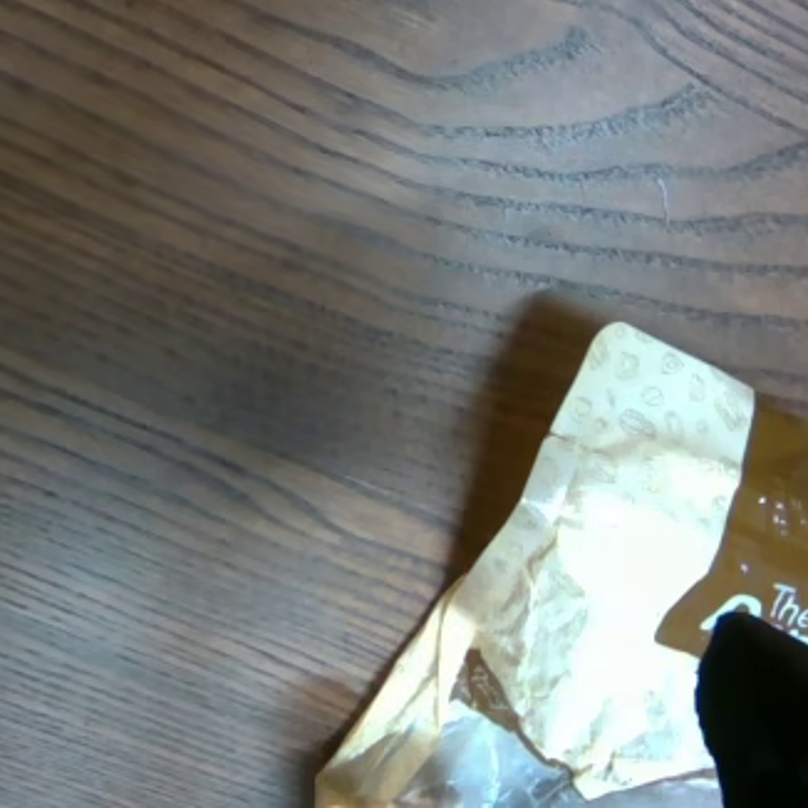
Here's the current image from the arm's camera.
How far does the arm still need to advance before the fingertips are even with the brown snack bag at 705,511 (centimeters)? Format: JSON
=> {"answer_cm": 7.0}
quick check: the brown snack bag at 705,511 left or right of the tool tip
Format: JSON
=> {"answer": "right"}
